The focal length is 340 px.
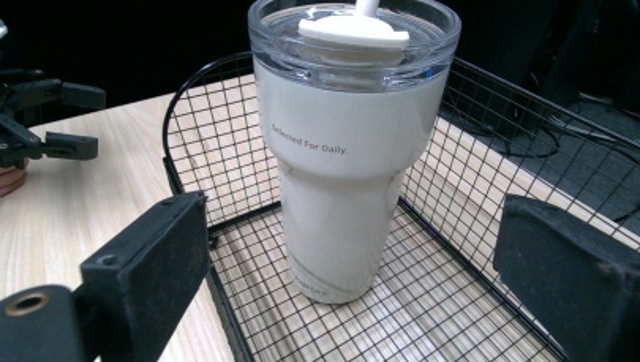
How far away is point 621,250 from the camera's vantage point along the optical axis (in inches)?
2.55

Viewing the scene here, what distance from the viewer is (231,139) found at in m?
0.452

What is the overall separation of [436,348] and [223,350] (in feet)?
0.518

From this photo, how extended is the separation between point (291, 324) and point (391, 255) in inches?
4.34

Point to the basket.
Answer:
(471, 135)

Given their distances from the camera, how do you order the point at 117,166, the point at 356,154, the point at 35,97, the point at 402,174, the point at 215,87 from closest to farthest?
the point at 356,154 < the point at 402,174 < the point at 35,97 < the point at 117,166 < the point at 215,87

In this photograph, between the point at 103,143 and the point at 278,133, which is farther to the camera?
the point at 103,143

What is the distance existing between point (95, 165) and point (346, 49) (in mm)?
391

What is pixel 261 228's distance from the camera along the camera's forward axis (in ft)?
1.117

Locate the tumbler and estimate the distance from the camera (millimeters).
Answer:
(346, 165), 163 millimeters

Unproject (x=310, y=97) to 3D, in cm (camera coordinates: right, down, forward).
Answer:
(-0.4, -3.5, 14.5)

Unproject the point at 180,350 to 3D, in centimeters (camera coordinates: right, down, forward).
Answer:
(-10.2, 12.4, 25.0)

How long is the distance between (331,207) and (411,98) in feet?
0.250

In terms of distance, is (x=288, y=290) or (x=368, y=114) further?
(x=288, y=290)

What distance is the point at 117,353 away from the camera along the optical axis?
6.2 cm

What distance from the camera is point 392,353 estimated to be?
25.0 cm

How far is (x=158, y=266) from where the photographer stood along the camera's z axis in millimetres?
69

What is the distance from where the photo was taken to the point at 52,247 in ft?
1.032

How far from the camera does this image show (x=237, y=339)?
0.803ft
